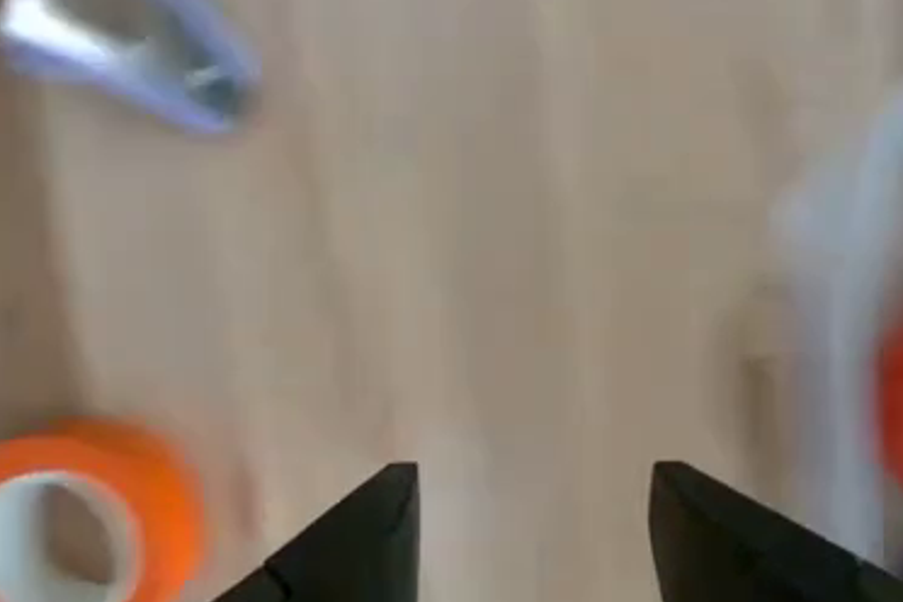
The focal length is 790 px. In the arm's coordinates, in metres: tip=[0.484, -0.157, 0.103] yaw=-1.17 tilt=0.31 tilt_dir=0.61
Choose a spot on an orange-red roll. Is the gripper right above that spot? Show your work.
Orange-red roll: pixel (69, 537)
Spot straight below the gripper: (531, 405)
Gap right in the image ≈ -0.133 m
Gap up in the image ≈ -0.042 m
Image right, in the arm's axes = (cos(yaw), sin(yaw)) = (cos(-1.17), sin(-1.17)) = (0.390, -0.921)
Image up, in the arm's axes = (-sin(yaw), cos(yaw)) = (0.921, 0.390)
Move = gap right · image right + gap up · image up = -0.133 · (0.390, -0.921) + (-0.042) · (0.921, 0.390) = (-0.091, 0.106) m
New position = tip + move = (0.484, -0.157) + (-0.091, 0.106) = (0.393, -0.051) m
Distance to move = √((-0.091)² + 0.106²) = 0.140 m
Lined up (within 0.02 m)? 0.140 ≥ 0.02, so no
